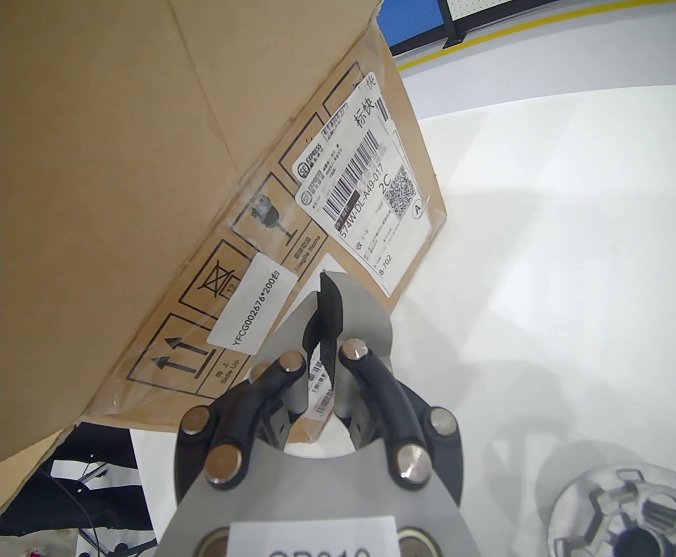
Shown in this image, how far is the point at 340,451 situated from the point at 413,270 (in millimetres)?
153

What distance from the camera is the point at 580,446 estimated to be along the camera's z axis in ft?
0.40

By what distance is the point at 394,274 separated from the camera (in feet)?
0.67

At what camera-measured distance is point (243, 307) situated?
0.13 m

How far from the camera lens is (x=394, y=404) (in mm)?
68

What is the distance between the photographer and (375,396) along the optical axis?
7.1cm

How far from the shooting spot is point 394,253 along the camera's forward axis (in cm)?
19.5

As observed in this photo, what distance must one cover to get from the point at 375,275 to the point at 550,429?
13.3 centimetres

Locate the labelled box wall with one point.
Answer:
(159, 159)

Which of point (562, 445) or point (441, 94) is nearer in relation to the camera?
point (562, 445)

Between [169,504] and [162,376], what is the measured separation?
0.843ft

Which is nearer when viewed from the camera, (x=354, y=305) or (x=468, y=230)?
(x=354, y=305)

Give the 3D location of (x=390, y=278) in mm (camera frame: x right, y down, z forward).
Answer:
(45, 2, 202)

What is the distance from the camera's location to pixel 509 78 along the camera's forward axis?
1198 millimetres

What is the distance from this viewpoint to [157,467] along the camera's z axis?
0.29 metres

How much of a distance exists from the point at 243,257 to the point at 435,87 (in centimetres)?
195.3

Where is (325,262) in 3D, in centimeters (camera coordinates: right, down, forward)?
(-0.5, -0.7, 15.2)
